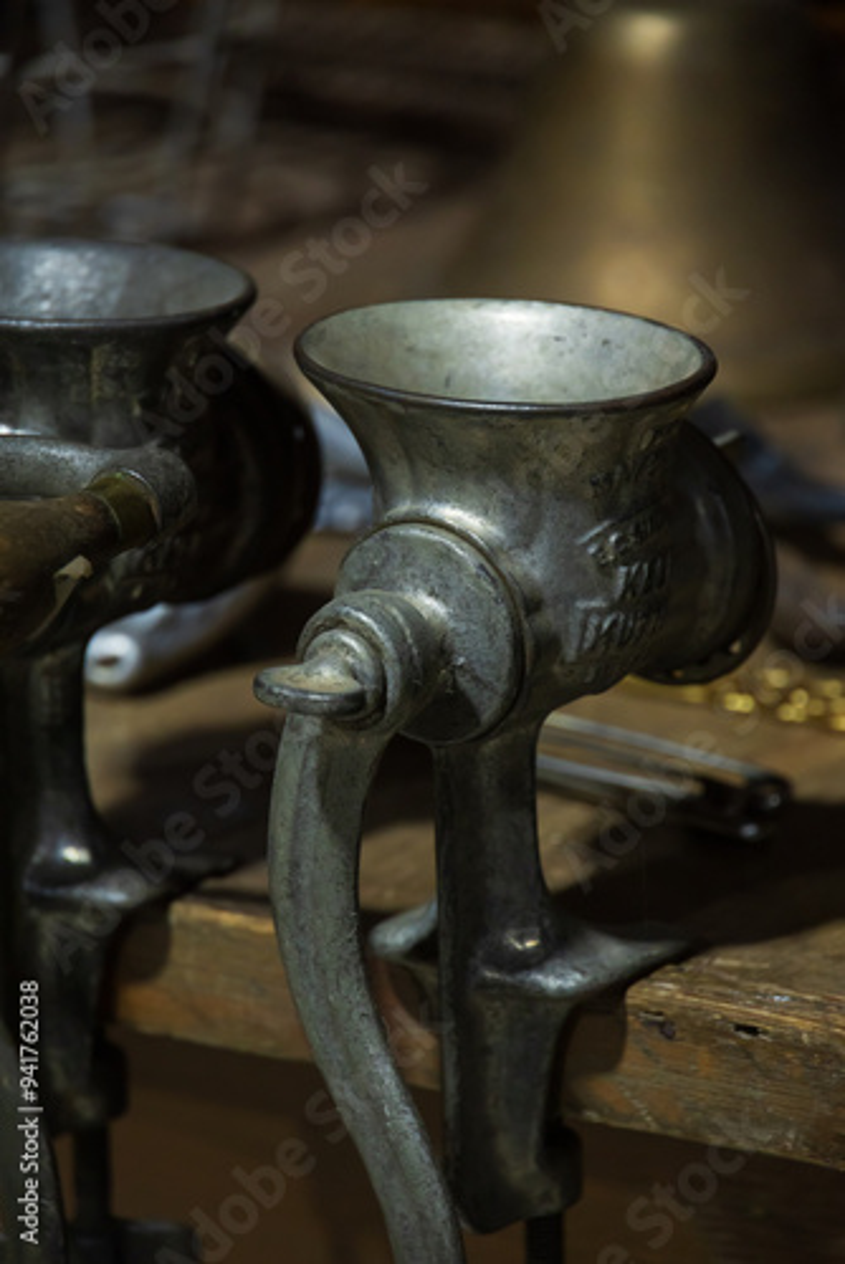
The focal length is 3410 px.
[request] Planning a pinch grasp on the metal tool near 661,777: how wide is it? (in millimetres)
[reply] 21 mm
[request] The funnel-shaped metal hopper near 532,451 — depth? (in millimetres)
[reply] 740 mm
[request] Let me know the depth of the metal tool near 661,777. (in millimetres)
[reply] 921 mm
